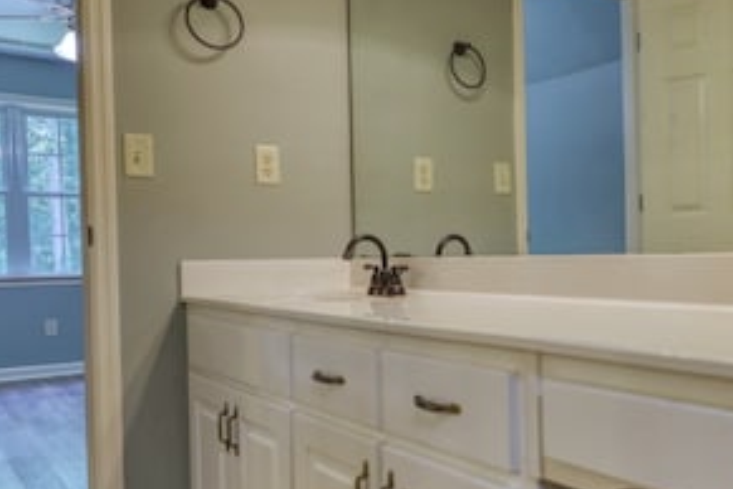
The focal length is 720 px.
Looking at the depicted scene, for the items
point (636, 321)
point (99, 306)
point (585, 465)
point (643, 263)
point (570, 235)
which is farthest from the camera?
point (99, 306)

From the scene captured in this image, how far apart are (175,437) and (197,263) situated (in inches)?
20.4

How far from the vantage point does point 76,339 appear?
6007 mm

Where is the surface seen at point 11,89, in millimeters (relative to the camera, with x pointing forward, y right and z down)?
(5870, -2471, -1107)

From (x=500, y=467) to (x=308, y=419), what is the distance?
0.62 meters

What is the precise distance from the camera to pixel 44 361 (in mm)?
5906

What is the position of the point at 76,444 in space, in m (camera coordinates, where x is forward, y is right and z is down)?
(3.69, -1.31, 0.95)

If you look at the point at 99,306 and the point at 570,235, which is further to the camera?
the point at 99,306

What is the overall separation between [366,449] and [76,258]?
5198mm

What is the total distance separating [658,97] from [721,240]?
356 mm

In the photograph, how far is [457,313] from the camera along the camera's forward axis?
4.64 feet

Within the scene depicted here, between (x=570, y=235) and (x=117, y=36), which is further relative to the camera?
(x=117, y=36)

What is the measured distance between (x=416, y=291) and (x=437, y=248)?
5.7 inches

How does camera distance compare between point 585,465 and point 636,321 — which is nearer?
point 585,465

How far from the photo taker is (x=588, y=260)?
5.08 feet

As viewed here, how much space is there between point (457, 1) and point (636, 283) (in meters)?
1.14

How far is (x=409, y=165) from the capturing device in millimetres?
2319

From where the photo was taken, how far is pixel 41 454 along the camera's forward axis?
139 inches

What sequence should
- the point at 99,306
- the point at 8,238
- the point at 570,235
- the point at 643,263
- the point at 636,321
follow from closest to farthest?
the point at 636,321 < the point at 643,263 < the point at 570,235 < the point at 99,306 < the point at 8,238

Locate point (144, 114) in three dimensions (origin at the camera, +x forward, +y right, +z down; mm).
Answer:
(2236, -602, -366)

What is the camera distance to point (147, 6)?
2.25 meters

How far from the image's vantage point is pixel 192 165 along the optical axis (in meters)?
2.29

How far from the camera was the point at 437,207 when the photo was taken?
219cm
